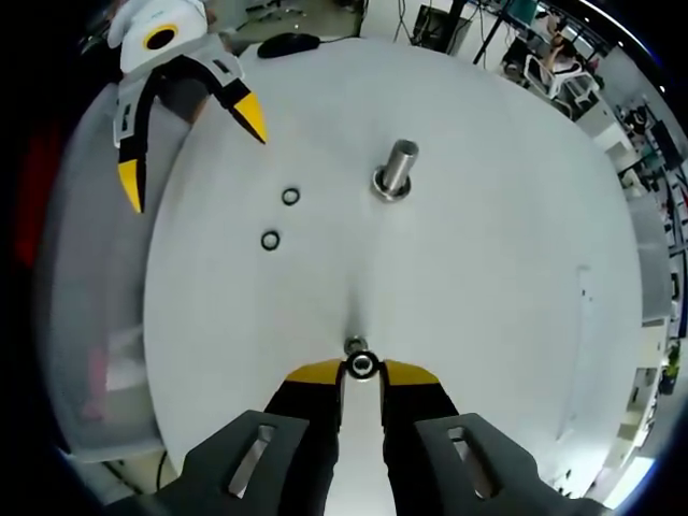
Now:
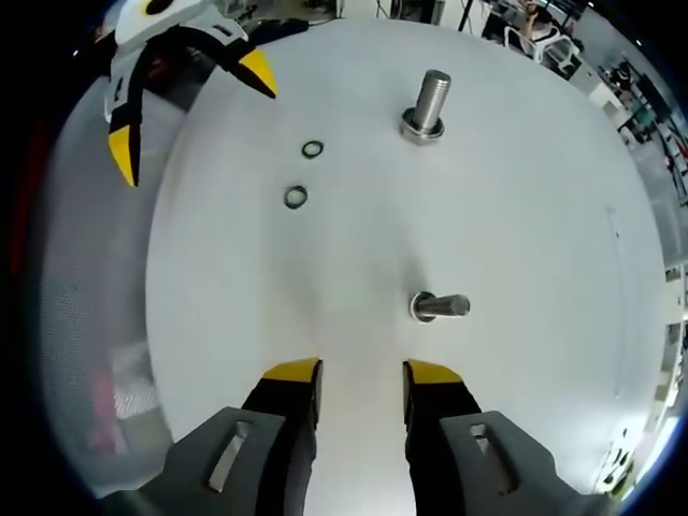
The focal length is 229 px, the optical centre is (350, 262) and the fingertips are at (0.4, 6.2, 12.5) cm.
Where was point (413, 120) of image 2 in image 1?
[382, 182]
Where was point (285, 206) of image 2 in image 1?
[262, 247]
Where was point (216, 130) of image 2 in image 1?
[212, 158]
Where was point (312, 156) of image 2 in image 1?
[289, 203]
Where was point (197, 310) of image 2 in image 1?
[186, 320]
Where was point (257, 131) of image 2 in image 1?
[246, 168]
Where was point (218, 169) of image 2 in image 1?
[210, 200]
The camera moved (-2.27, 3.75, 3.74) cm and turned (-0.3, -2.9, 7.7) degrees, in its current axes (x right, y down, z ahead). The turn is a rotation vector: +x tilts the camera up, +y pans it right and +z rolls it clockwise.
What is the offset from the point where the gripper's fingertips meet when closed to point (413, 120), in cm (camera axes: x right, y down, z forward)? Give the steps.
In image 1: (382, 182)
Lens distortion: too large to triangulate
Estimated depth ≈ 15.4 cm
Right of the camera ≈ 5.0 cm
Down from the camera ≈ -11.4 cm
Offset = (right, down, depth) - fingertips = (5.0, -11.4, 15.4) - (0.4, 6.2, 12.5) = (4.6, -17.6, 2.9) cm
If I closed now, would that point be between the fingertips? no
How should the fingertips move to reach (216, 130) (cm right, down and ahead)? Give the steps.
In image 1: (212, 158)
Lens distortion: too large to triangulate
Estimated depth ≈ 18.0 cm
Right of the camera ≈ -14.1 cm
Down from the camera ≈ -13.9 cm
Offset = (right, down, depth) - fingertips = (-14.1, -13.9, 18.0) - (0.4, 6.2, 12.5) = (-14.5, -20.1, 5.5) cm
If I closed now, would that point be between the fingertips? no
